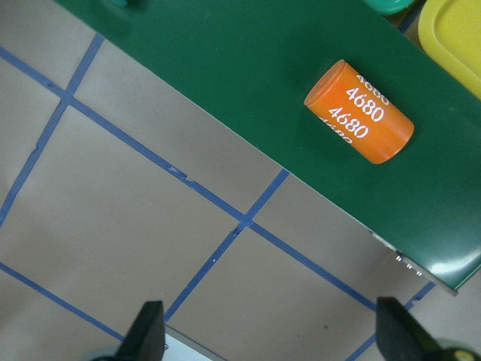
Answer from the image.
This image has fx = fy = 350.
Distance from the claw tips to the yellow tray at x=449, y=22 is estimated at 341 millimeters.
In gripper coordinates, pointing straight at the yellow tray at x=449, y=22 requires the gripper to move up.
